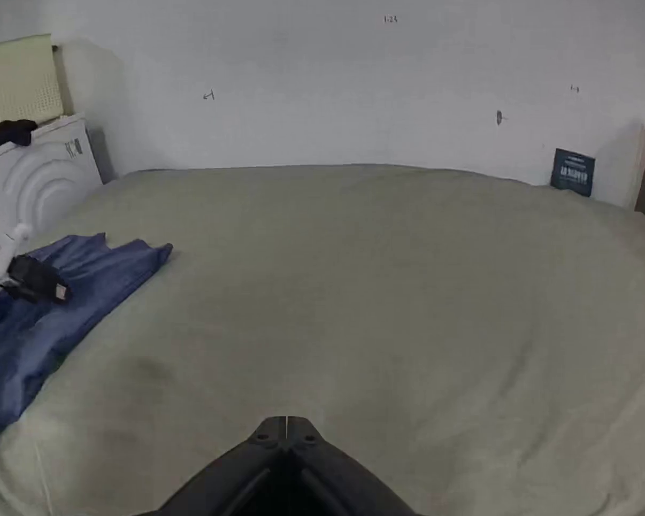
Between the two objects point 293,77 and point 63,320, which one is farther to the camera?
point 293,77

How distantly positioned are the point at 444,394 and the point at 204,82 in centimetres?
116.3

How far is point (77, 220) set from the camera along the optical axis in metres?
0.71

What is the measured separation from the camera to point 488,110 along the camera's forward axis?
0.80 metres

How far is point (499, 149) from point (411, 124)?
11.75 inches

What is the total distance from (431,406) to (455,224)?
387 millimetres

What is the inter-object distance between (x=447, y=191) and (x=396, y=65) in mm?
441

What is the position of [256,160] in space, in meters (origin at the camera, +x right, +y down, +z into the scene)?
(-0.236, -0.362, 1.070)

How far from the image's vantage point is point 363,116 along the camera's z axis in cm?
91.0

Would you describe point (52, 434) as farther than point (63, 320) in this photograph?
No

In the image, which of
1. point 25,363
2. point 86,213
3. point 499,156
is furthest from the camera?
point 499,156

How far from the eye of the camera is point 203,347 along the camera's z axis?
0.31m

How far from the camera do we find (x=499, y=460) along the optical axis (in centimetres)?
19.1

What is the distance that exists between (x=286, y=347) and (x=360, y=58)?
34.90 inches

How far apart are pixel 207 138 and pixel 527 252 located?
1.09 m

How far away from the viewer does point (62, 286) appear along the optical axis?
1.114 ft

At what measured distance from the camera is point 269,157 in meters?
1.05

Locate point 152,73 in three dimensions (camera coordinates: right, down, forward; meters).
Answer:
(-0.645, -0.756, 0.942)

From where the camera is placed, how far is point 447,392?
0.26 m

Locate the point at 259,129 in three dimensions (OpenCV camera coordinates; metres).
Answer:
(-0.214, -0.458, 1.005)

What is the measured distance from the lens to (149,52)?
2.930 feet

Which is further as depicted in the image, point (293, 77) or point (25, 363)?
point (293, 77)

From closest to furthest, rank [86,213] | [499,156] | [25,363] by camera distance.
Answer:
1. [25,363]
2. [86,213]
3. [499,156]
